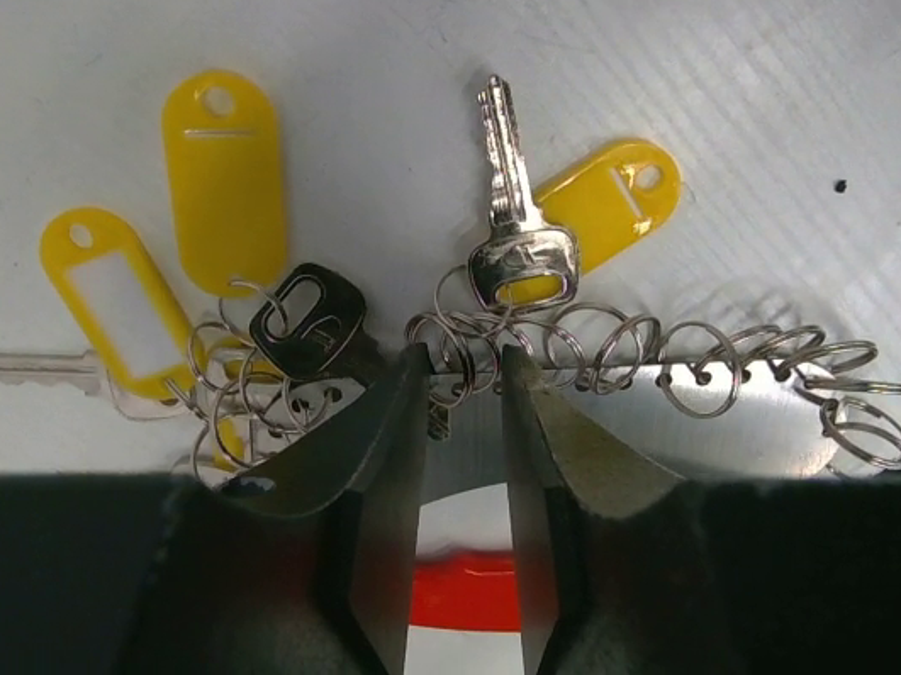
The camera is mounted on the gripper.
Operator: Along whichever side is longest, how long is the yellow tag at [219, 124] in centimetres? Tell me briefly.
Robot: Best guess, 4.7 centimetres.
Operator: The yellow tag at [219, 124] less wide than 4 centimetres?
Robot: yes
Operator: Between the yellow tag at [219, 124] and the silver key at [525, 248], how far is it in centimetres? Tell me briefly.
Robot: Around 6.7 centimetres.
